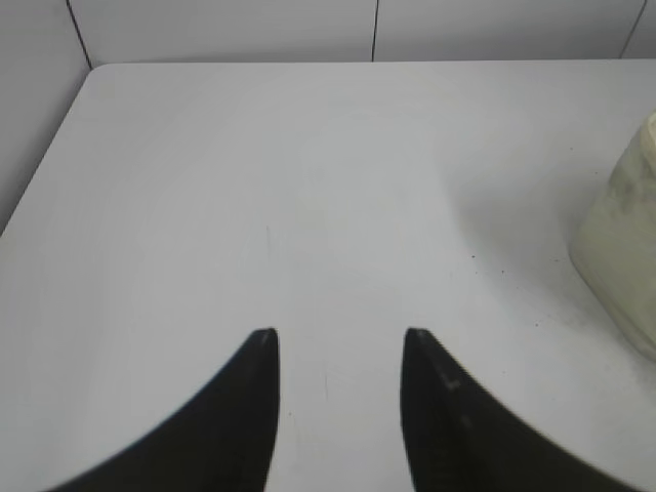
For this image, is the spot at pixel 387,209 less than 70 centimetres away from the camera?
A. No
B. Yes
B

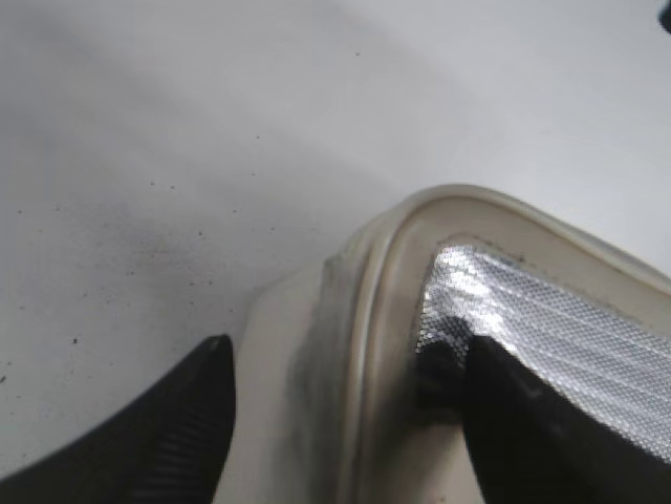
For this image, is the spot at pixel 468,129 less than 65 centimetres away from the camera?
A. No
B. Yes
B

